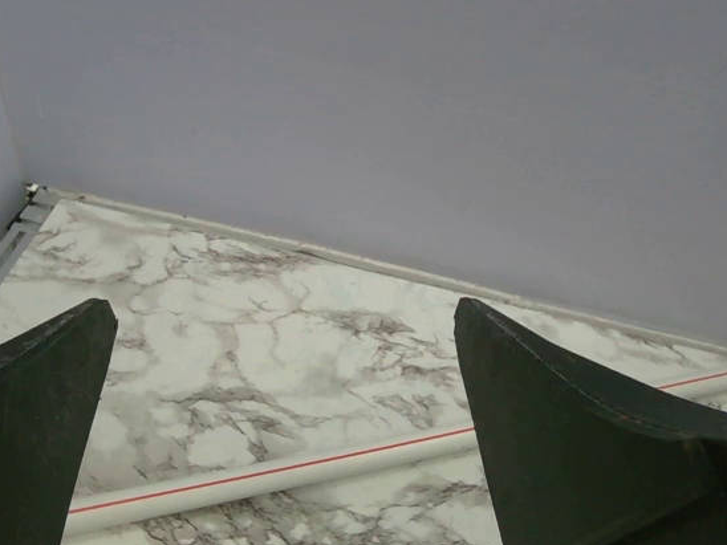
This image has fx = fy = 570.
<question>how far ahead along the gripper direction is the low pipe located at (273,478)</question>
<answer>7.3 cm</answer>
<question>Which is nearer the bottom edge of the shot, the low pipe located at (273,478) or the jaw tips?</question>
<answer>the low pipe located at (273,478)</answer>
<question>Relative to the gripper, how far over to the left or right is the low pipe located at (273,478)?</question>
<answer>left: 2.3 cm</answer>
